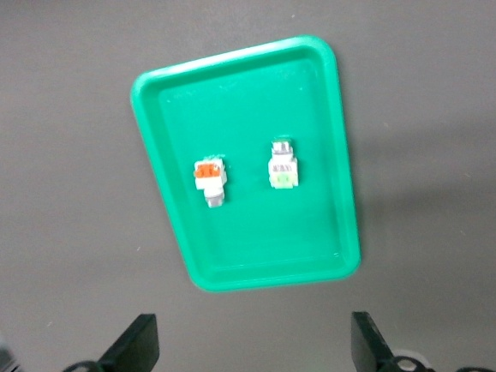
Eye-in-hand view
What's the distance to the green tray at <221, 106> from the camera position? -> 17.5in
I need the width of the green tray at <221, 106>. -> 10.3in
